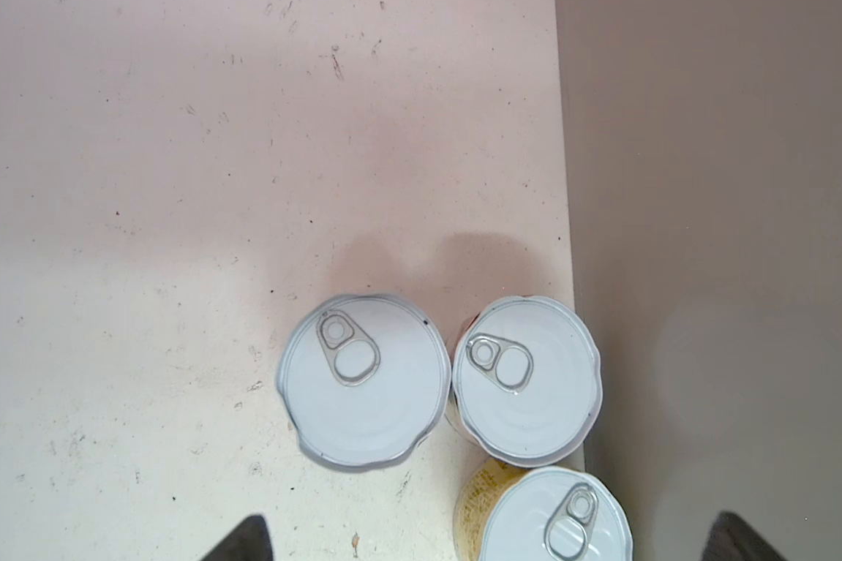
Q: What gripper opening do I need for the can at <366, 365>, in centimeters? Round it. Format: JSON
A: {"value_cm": 7}
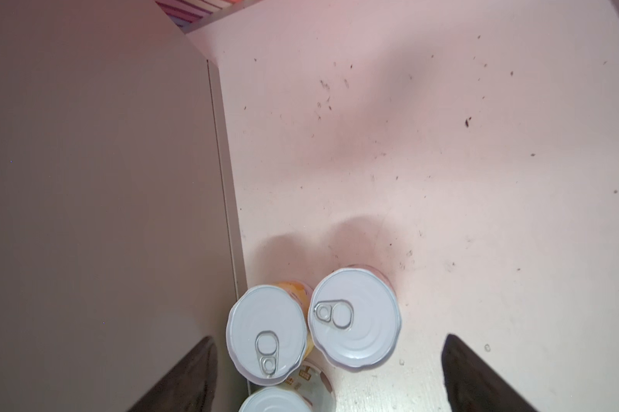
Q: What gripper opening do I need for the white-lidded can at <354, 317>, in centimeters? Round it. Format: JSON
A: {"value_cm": 7}
